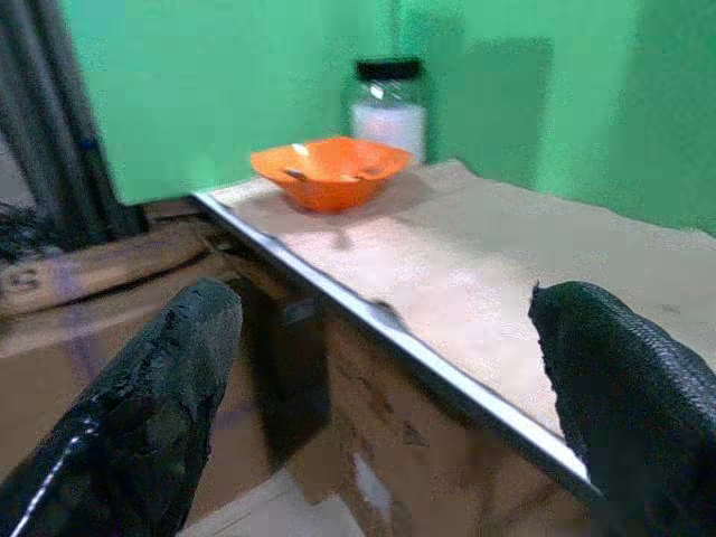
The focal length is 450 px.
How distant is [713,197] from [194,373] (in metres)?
0.503

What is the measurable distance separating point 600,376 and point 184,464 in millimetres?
69

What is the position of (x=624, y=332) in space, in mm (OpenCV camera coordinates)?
(43, 11, 72)

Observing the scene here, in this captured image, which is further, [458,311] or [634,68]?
[634,68]

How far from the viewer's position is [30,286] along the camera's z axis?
0.803m

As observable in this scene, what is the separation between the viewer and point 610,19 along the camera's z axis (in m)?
0.448

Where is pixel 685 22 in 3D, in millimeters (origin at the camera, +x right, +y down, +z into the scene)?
(290, -214, 401)

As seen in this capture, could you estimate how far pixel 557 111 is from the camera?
1.700ft

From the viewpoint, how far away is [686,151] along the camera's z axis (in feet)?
1.399

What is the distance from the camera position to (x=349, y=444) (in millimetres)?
795

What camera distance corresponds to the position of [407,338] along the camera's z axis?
0.329 meters

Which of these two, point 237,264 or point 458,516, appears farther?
point 237,264

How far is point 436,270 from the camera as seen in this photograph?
41.2 cm

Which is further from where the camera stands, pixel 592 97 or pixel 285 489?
pixel 285 489

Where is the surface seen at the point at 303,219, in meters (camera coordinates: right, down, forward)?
(-0.063, -0.052, 0.531)

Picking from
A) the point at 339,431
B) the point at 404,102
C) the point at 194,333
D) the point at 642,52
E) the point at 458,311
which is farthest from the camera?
the point at 339,431

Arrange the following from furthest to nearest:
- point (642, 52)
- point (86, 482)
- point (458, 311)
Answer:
point (642, 52)
point (458, 311)
point (86, 482)

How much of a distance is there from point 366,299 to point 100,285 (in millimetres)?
632

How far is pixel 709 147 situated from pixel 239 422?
0.821 meters

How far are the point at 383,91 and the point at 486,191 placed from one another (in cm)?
20.1

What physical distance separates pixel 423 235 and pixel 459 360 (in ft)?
0.653

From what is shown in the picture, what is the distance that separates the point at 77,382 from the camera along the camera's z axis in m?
0.670

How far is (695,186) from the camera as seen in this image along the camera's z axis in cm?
42.9
